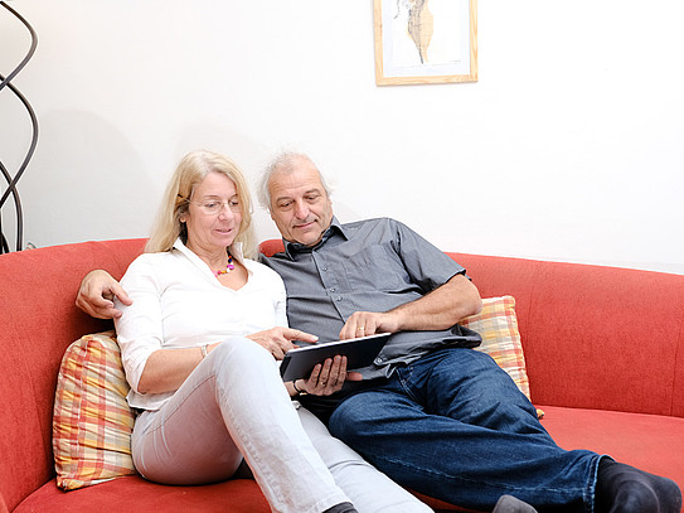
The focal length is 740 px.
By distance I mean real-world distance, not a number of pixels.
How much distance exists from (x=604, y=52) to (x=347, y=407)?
149 cm

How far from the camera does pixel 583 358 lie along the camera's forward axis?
2.21 metres

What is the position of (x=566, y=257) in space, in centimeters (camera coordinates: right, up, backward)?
(79, 0, -258)

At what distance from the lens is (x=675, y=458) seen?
1752 mm

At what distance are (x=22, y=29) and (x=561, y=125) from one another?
2.10 meters

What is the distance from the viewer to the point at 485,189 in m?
2.62

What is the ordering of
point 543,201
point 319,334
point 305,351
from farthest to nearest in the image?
point 543,201 > point 319,334 > point 305,351

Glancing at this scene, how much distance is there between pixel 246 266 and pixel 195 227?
0.19 metres

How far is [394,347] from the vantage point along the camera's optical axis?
208cm

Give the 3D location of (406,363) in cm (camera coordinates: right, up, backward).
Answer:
(18, -30, -206)

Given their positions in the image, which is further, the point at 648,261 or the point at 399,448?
the point at 648,261

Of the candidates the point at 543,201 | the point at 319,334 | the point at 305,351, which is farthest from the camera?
the point at 543,201

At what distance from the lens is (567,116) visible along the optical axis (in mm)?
2518

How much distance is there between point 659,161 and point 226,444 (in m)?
1.71

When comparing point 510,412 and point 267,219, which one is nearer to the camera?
point 510,412

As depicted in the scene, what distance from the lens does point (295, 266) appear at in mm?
2311

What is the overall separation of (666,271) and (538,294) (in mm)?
528

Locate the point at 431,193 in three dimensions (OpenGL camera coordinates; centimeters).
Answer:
(32, 23, -267)

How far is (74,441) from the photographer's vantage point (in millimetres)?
1819

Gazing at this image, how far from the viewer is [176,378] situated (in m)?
1.83

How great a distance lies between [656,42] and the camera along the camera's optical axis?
7.94 feet

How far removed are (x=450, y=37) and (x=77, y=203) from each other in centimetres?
158
